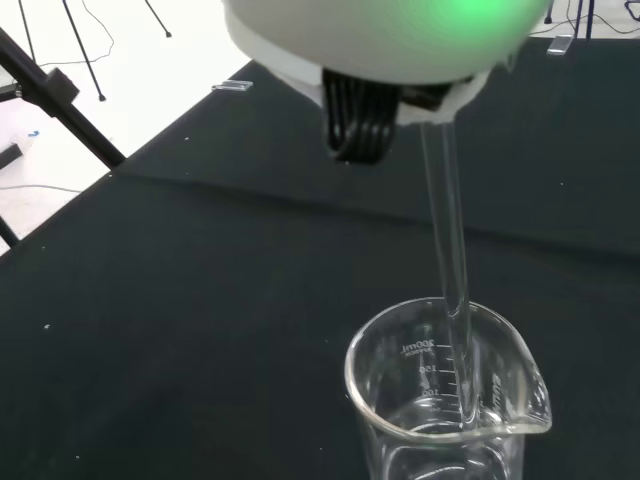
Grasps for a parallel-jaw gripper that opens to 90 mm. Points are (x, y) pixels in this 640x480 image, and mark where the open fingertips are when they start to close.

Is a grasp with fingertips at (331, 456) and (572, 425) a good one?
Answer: Yes

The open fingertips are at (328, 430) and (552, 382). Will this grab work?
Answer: Yes

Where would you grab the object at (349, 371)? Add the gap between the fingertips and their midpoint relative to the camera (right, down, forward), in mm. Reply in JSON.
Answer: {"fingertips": [[329, 413], [566, 405]], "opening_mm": 90, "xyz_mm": [47, 65, 238]}

